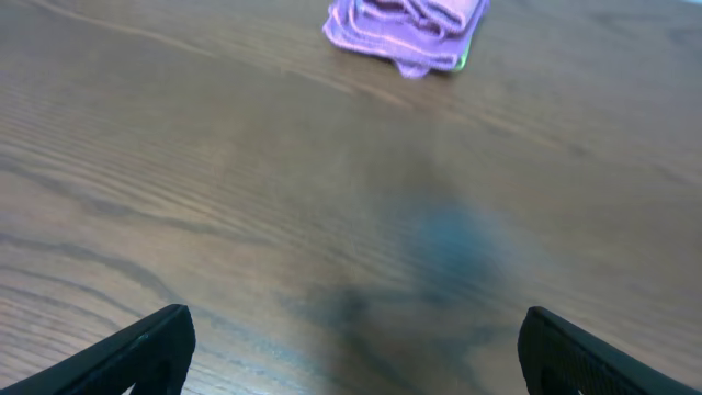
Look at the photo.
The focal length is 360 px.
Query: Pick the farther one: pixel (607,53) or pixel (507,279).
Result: Pixel (607,53).
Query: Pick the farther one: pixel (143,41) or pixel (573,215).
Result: Pixel (143,41).
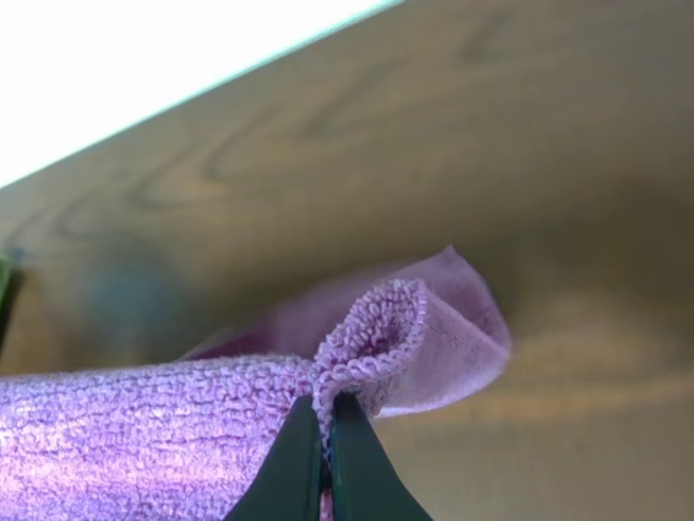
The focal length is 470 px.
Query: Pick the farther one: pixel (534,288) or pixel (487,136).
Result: Pixel (487,136).
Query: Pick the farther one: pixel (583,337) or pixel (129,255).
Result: Pixel (129,255).
